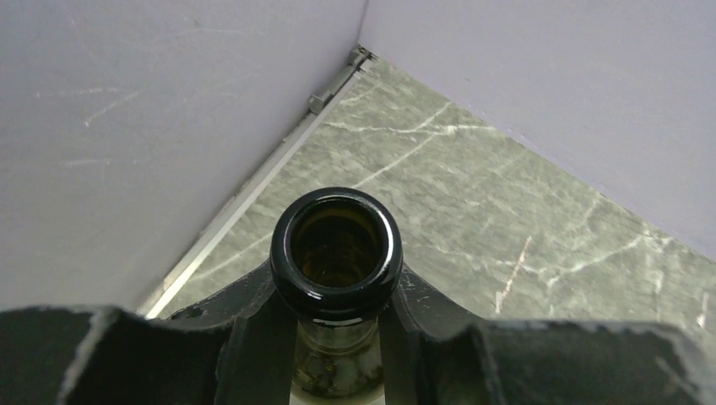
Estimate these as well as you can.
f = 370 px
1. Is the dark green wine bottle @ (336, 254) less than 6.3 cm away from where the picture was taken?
nope
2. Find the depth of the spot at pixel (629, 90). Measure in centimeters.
~37.0 cm
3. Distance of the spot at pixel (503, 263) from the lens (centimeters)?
~40.5 cm
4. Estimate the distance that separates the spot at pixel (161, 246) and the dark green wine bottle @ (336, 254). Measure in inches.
~10.4 in
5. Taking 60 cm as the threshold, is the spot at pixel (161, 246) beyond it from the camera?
nope
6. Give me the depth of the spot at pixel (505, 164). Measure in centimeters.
~45.9 cm
